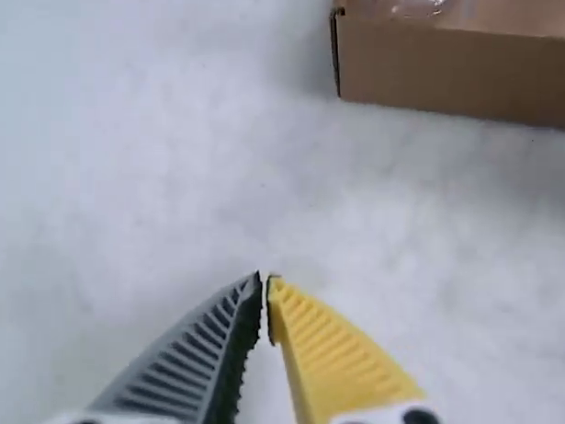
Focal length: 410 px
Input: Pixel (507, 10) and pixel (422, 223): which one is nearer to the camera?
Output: pixel (422, 223)
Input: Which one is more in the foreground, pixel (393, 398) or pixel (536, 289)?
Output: pixel (393, 398)
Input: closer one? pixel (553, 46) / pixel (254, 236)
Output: pixel (553, 46)
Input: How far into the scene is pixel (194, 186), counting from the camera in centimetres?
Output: 19.5
